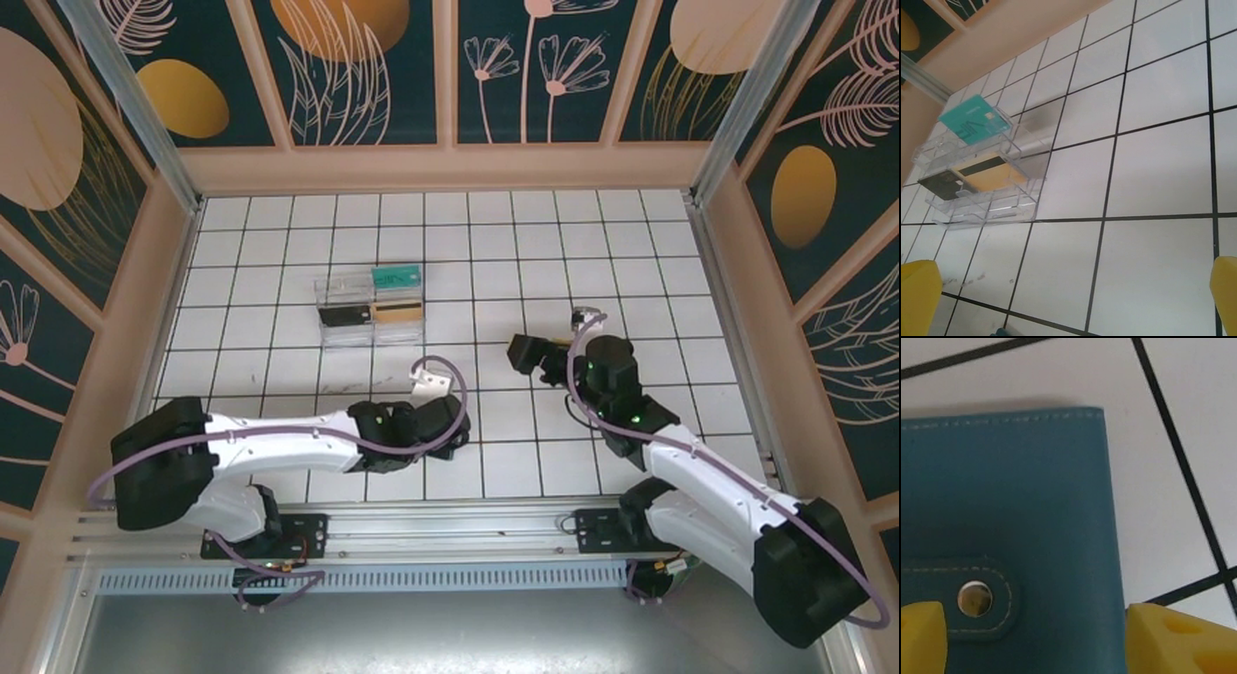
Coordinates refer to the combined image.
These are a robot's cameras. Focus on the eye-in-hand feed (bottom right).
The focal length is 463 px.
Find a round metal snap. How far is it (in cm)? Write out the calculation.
Pixel: (972, 598)
Endpoints: (974, 581), (974, 617)
Span in pixels = 617 − 581 = 36 px
Actual span ≈ 1.0 cm
Distance from the camera = focal length × actual span ÷ span in pixels = 463 × 1.0 ÷ 36 = 12.9 cm
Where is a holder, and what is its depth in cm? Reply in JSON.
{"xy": [997, 512], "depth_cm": 14.2}
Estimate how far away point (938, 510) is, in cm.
14.0
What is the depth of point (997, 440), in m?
0.146
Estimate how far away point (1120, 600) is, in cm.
14.1
